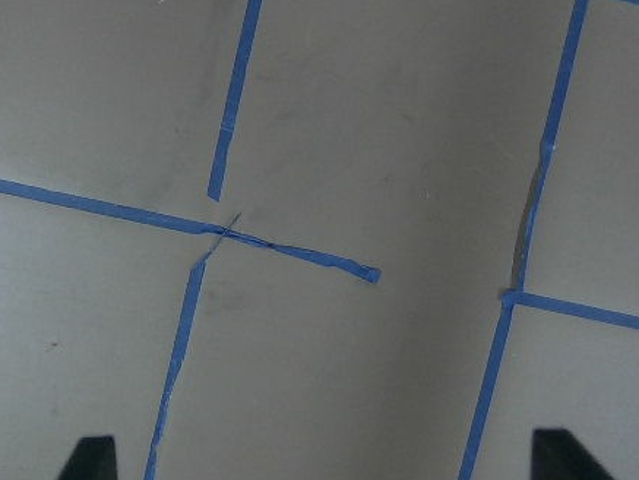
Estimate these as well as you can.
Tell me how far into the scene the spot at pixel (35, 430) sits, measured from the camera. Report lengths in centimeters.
50.8
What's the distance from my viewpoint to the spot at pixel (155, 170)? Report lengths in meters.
0.493
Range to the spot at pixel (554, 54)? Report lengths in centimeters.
51.2
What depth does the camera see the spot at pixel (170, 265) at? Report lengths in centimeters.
50.3
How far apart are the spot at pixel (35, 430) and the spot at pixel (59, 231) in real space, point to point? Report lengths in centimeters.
15.3
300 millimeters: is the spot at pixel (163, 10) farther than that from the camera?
Yes
